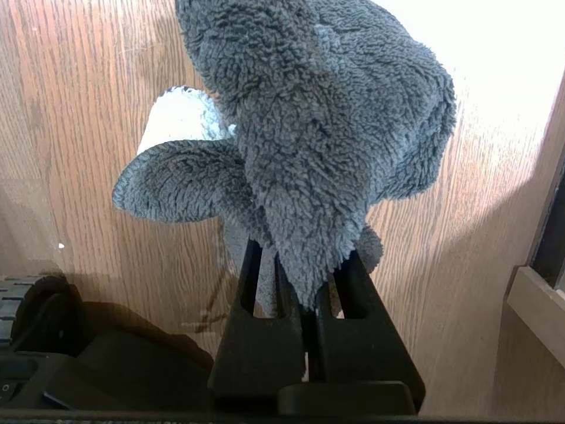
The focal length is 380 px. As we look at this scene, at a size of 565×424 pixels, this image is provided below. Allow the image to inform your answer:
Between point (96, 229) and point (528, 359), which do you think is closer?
point (96, 229)

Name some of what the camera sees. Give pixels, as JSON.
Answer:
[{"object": "cloth", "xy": [309, 117]}]

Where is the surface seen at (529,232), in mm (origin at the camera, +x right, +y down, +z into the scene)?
(319, 27, 504)

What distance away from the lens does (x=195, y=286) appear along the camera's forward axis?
1.697ft

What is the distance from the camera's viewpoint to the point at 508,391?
2.044 ft

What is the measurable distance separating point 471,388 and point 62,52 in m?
0.746

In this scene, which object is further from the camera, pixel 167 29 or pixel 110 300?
pixel 110 300

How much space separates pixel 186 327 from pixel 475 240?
0.416 metres

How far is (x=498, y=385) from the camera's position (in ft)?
2.028

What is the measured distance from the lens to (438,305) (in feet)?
1.793

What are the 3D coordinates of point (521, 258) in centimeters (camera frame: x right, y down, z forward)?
(31.9, 6.1, 52.0)

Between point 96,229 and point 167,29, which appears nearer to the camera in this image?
point 167,29

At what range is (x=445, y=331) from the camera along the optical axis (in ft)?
1.860

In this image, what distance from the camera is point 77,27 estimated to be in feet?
1.261

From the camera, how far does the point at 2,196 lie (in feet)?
1.502

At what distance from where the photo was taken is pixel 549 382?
618 mm

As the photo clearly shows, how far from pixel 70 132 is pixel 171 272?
0.216 metres

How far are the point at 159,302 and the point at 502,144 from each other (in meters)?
0.485
